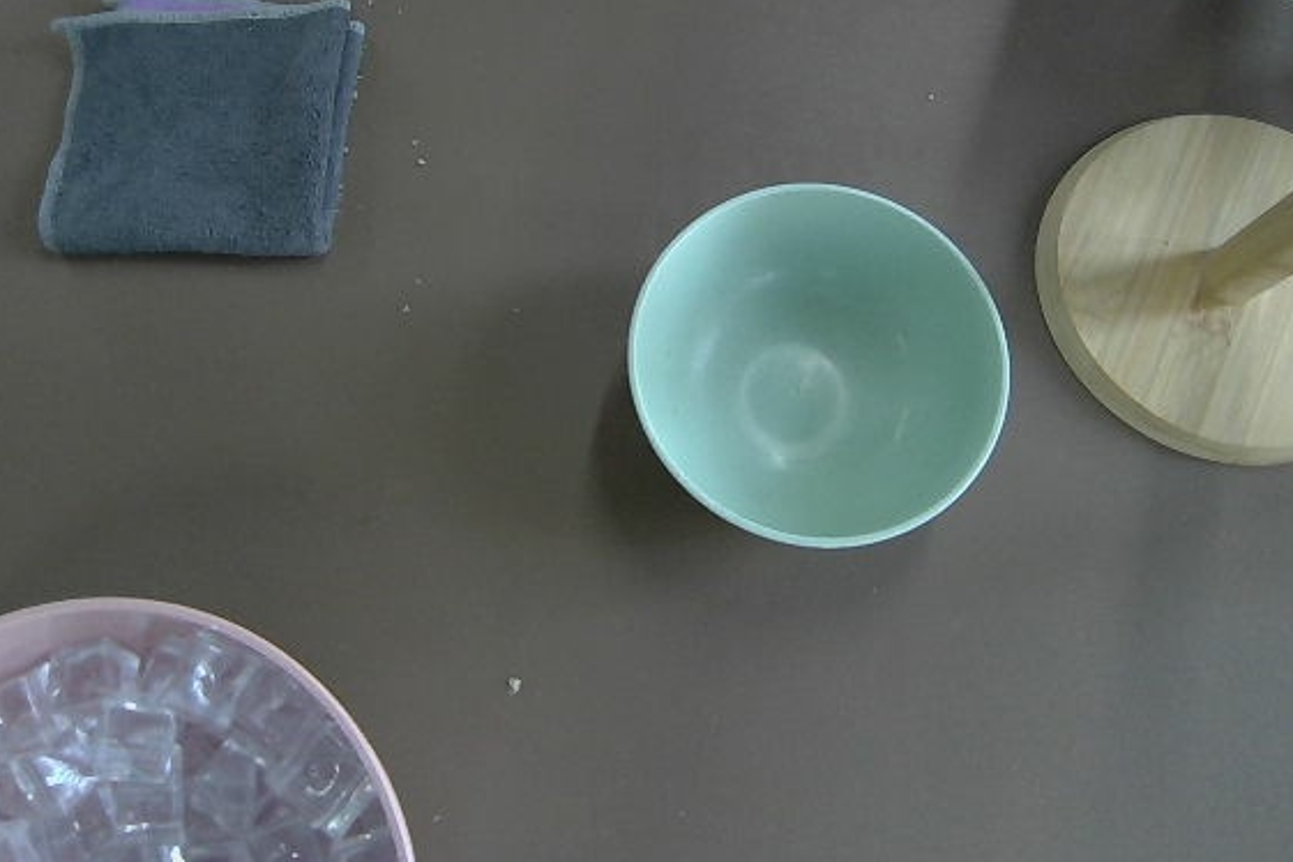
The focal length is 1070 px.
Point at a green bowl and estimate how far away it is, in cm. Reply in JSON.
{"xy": [823, 356], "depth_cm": 42.6}
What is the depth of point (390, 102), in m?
0.482
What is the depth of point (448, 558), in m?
0.415
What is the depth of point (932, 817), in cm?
38.1
